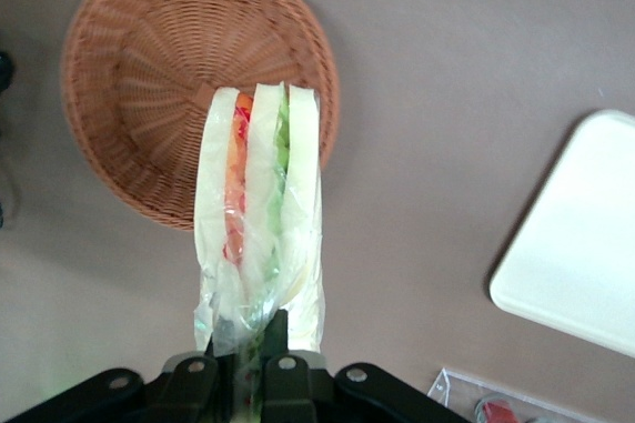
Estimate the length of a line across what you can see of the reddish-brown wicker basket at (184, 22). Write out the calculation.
Real span ~ 28.6 cm
Edges: (76, 136), (315, 18)
Span in the image = sqrt((315 - 76)**2 + (136 - 18)**2) = 267 px
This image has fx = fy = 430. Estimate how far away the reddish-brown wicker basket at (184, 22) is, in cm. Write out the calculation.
Depth = focal length * real span / span in the image = 430 * 28.6 / 267 = 46.1 cm
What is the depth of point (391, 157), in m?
0.506
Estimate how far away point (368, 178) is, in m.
0.517
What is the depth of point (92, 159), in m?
0.475
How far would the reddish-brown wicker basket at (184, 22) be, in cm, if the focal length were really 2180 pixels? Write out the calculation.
Depth = focal length * real span / span in the image = 2180 * 28.6 / 267 = 233.5 cm
